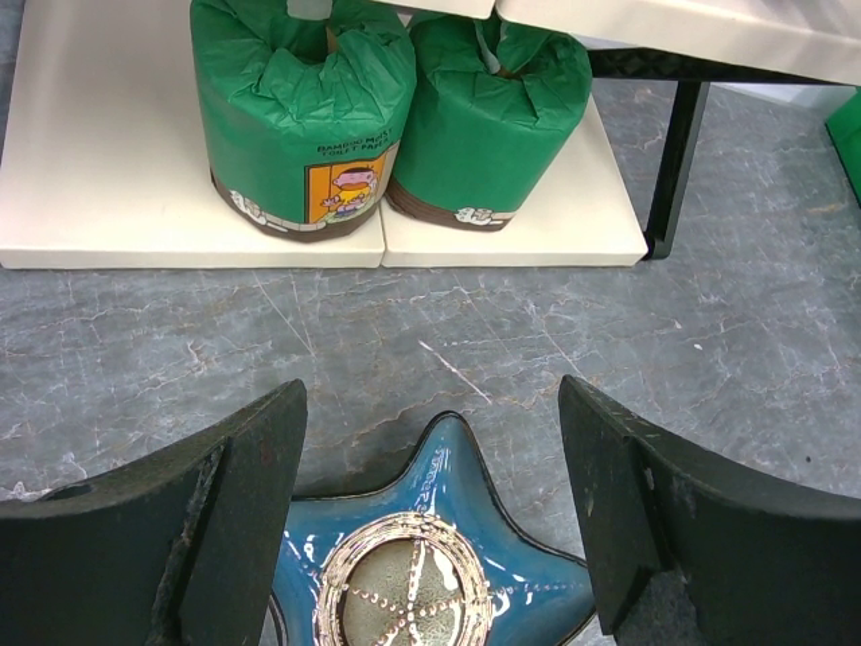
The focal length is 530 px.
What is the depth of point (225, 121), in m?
0.265
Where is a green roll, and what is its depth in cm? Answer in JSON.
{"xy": [306, 100], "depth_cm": 25.3}
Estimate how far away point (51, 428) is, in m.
0.291
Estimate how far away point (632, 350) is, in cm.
43.7
